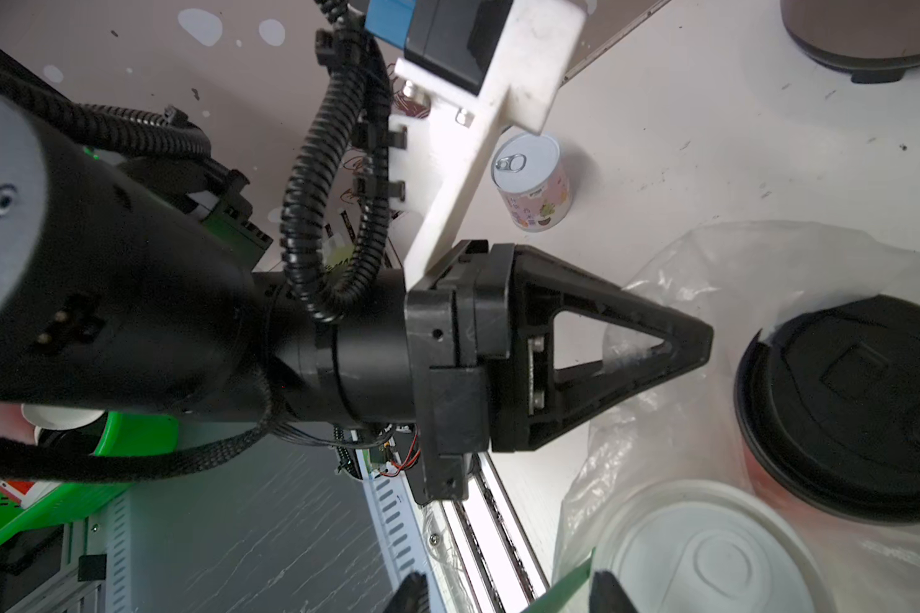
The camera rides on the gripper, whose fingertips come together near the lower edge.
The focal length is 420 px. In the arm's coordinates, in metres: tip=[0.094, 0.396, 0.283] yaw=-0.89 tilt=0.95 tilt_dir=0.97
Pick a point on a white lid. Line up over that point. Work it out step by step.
White lid: pixel (525, 161)
Where the gripper would land: (636, 572)
Gap right in the picture ≈ -0.062 m
Gap up in the picture ≈ 0.355 m
Picture right, in the arm's axes = (cos(yaw), sin(yaw)) = (cos(-0.89), sin(-0.89)) = (0.629, -0.777)
Picture up, in the arm's axes = (-sin(yaw), cos(yaw)) = (0.777, 0.629)
Move = gap right · picture right + gap up · picture up = -0.062 · (0.629, -0.777) + 0.355 · (0.777, 0.629) = (0.237, 0.271) m
Target = tip + move = (0.094, 0.396) + (0.237, 0.271) = (0.331, 0.667) m
Length of the move = √(0.237² + 0.271²) = 0.360 m
Lined up already (within 0.02 m)? 0.360 ≥ 0.02, so no
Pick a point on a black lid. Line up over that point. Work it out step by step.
Black lid: pixel (872, 399)
Where the gripper would land: (636, 572)
Gap right in the picture ≈ 0.111 m
Gap up in the picture ≈ 0.059 m
Picture right, in the arm's axes = (cos(yaw), sin(yaw)) = (cos(-0.89), sin(-0.89)) = (0.629, -0.777)
Picture up, in the arm's axes = (-sin(yaw), cos(yaw)) = (0.777, 0.629)
Move = gap right · picture right + gap up · picture up = 0.111 · (0.629, -0.777) + 0.059 · (0.777, 0.629) = (0.116, -0.049) m
Target = tip + move = (0.094, 0.396) + (0.116, -0.049) = (0.210, 0.347) m
Length of the move = √(0.116² + (-0.049)²) = 0.126 m
Lined up already (within 0.02 m)? 0.126 ≥ 0.02, so no
